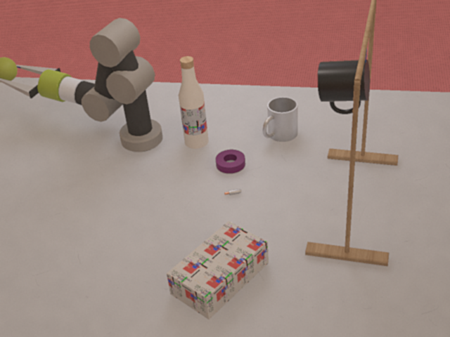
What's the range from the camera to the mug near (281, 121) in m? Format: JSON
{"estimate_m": 1.55}

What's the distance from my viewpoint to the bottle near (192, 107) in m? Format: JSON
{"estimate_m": 1.52}

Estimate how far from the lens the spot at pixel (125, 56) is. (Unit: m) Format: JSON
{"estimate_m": 1.47}

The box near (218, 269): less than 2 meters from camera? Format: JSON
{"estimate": true}

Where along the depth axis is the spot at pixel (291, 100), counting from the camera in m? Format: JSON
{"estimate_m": 1.59}

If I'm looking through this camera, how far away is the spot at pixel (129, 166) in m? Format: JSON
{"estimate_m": 1.55}

